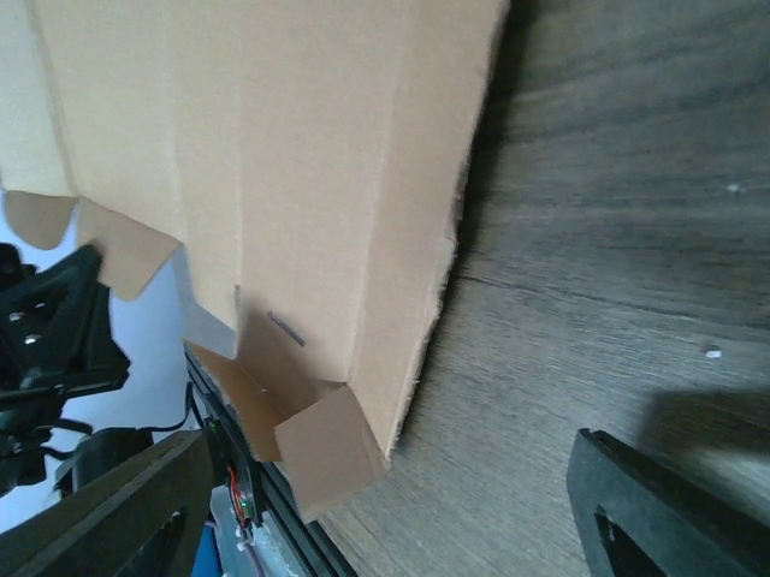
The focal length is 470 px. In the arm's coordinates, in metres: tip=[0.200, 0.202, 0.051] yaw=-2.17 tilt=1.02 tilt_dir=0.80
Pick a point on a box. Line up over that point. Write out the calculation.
Box: pixel (282, 138)
Spot straight below the gripper: (538, 400)
Offset right in the picture ≈ -0.123 m
Offset up in the picture ≈ 0.064 m
Picture right, in the arm's axes = (cos(yaw), sin(yaw)) = (cos(-2.17), sin(-2.17)) = (-0.564, -0.826)
Picture up, in the arm's axes = (-sin(yaw), cos(yaw)) = (0.826, -0.564)
Move = offset right · picture right + offset up · picture up = -0.123 · (-0.564, -0.826) + 0.064 · (0.826, -0.564) = (0.122, 0.066) m
Goal = tip + move = (0.200, 0.202) + (0.122, 0.066) = (0.322, 0.268) m
Distance to move = √(0.122² + 0.066²) = 0.139 m
Already lined up (within 0.02 m)? 0.139 ≥ 0.02, so no
